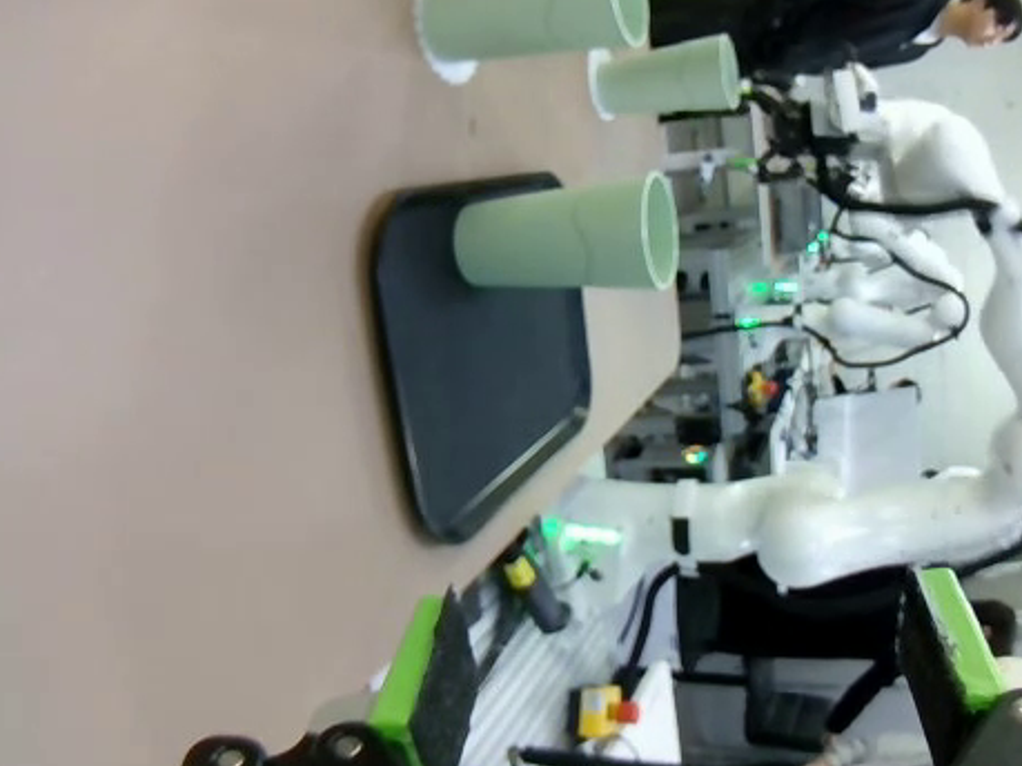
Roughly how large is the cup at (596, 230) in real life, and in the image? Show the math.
True span ≈ 17.5 cm
Opposite edges: (455, 230), (677, 230)
Apparent span = 677 - 455 = 222 px
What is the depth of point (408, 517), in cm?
54.7
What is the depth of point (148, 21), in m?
0.34
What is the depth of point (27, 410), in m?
0.28
